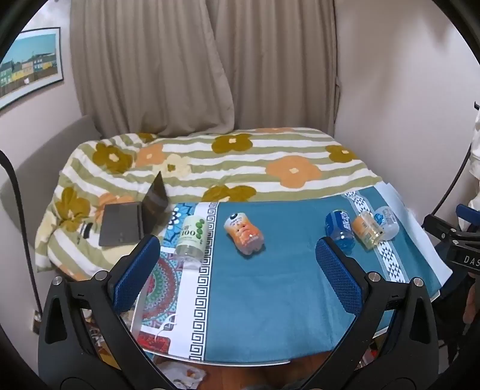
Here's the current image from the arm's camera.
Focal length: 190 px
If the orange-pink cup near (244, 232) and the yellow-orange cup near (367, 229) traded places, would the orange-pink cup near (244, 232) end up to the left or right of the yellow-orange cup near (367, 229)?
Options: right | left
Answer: right
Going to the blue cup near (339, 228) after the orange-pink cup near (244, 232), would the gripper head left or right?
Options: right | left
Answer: right
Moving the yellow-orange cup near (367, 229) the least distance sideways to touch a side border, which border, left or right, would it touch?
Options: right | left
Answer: right
